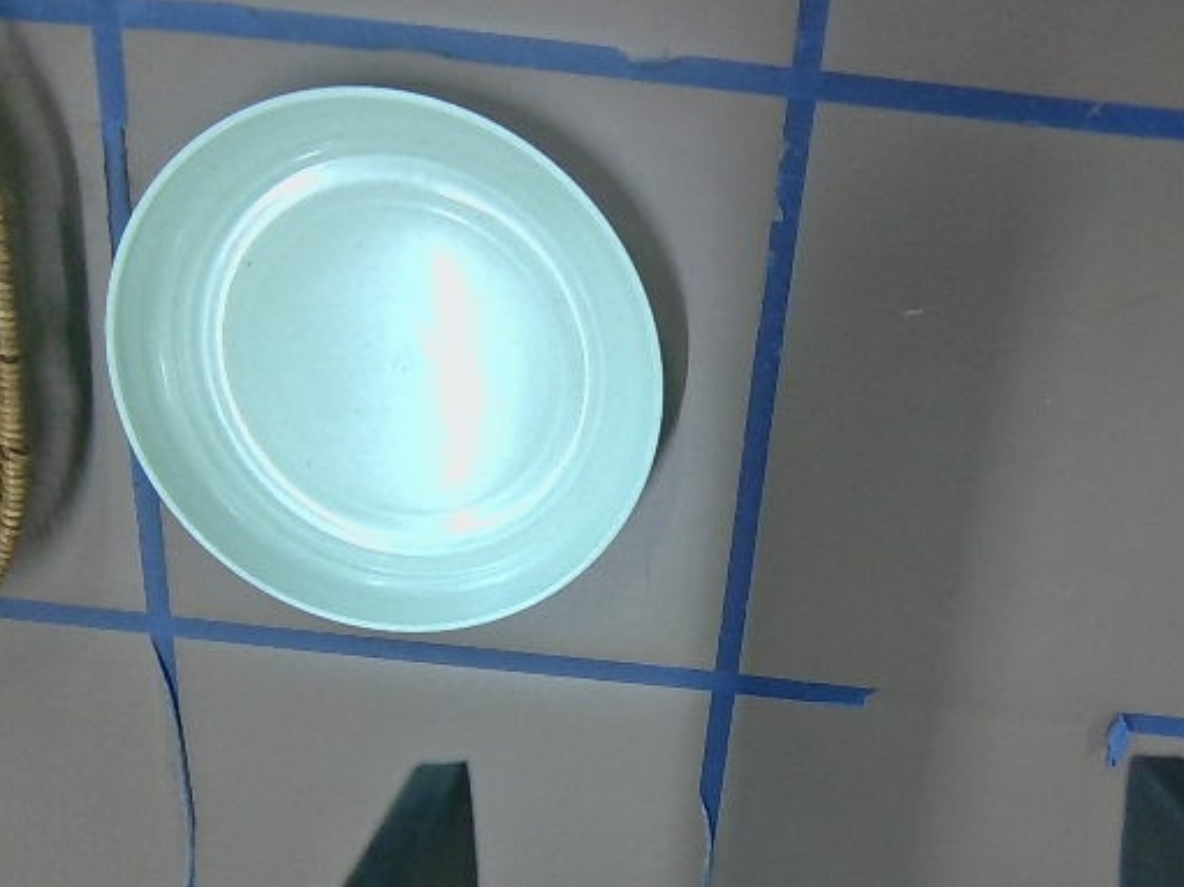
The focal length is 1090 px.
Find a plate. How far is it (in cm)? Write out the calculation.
Location: (383, 339)
Edge pixels: (110, 358), (659, 358)
Size in pixels = 659 - 110 = 549 px
Actual size ≈ 19.3 cm
Depth = focal length * actual size / size in pixels = 1090 * 19.3 / 549 = 38.3 cm
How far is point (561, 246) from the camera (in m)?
0.374
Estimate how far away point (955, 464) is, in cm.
41.6
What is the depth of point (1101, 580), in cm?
43.4
